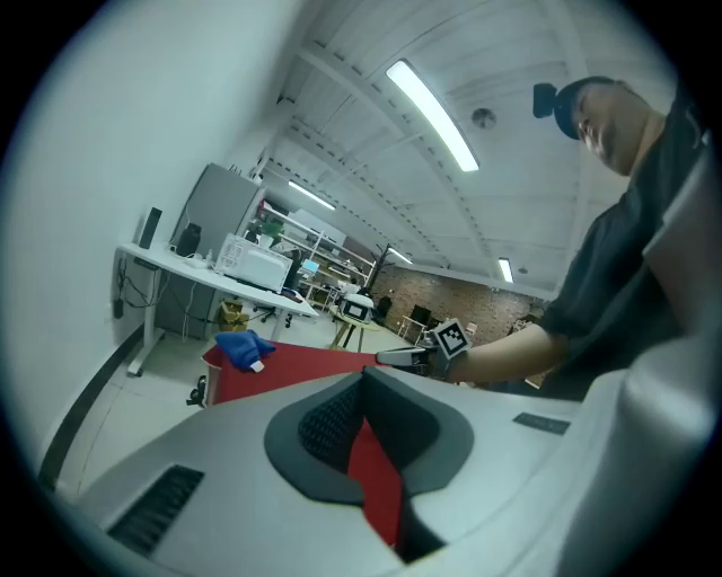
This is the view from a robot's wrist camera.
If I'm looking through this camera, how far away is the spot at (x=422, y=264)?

220.9 in.

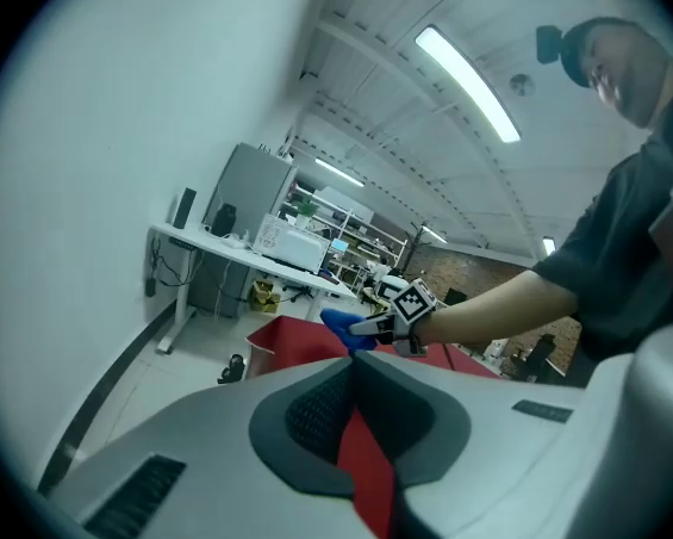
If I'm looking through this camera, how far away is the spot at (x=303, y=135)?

131.6 in.

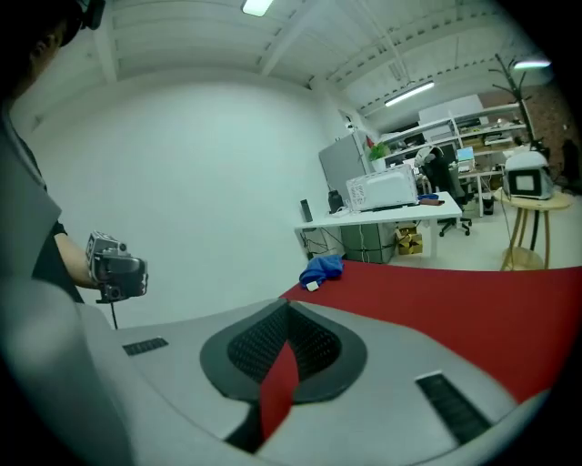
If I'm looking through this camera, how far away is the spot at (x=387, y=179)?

29.0 in.

